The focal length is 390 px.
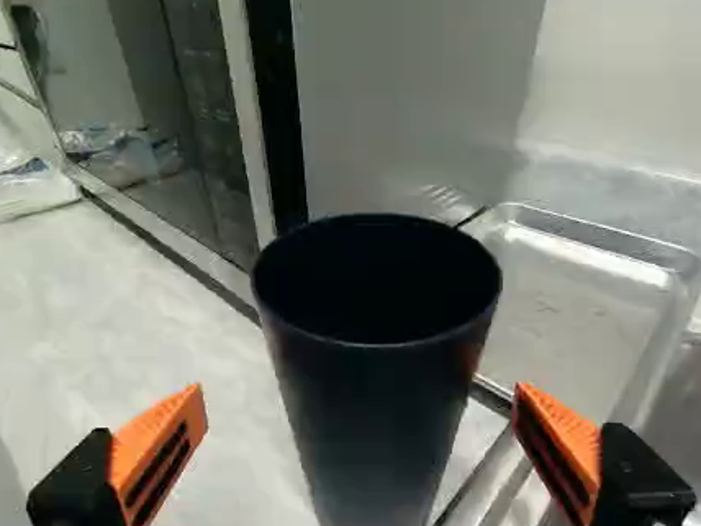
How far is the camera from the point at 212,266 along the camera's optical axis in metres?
0.375

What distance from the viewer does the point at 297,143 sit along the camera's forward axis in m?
0.251

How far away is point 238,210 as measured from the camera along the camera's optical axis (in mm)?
293

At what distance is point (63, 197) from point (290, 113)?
530 millimetres

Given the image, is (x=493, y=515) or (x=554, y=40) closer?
(x=493, y=515)

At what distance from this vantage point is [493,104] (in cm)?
43.0

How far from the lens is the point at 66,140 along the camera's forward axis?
21.63 inches

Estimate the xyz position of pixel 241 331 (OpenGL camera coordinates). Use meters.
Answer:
(-0.104, -0.066, -0.367)

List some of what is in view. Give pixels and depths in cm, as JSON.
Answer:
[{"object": "counter", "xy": [128, 372], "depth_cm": 33.1}, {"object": "shallow metal tray", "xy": [578, 313], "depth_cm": 37.2}, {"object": "black cup", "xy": [374, 420], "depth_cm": 12.4}]

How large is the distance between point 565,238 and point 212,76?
1.446 ft

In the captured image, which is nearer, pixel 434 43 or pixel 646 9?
pixel 434 43

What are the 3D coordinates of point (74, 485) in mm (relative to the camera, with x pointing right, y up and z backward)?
(-79, -64, -106)

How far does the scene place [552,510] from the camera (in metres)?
0.221

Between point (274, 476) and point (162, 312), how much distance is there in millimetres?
222

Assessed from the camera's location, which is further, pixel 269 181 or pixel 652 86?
pixel 652 86

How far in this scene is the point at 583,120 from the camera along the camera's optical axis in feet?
1.634

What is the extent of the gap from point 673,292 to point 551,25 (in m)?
0.337

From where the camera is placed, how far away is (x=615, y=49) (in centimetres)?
45.4
